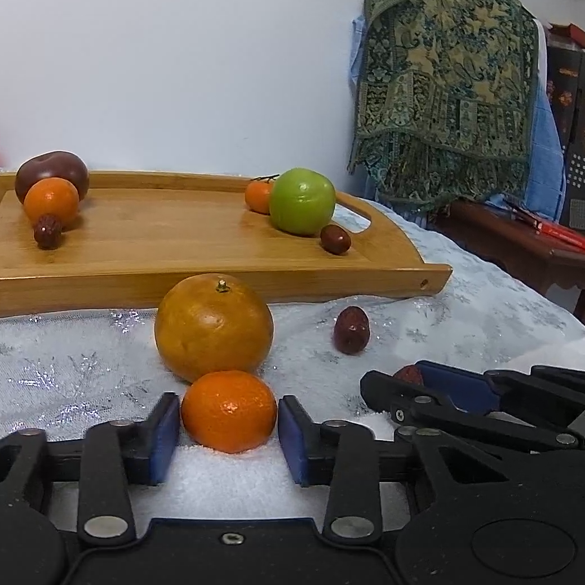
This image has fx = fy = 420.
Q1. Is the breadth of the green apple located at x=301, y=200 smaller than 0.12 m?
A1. Yes

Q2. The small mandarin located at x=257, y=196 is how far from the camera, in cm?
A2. 40.0 cm

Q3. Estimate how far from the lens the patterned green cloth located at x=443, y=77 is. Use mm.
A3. 744 mm

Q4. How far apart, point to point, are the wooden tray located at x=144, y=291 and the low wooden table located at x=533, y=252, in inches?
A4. 26.7 in

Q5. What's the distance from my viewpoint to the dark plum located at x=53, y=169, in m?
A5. 0.313 m

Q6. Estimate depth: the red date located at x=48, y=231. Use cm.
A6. 25.6 cm

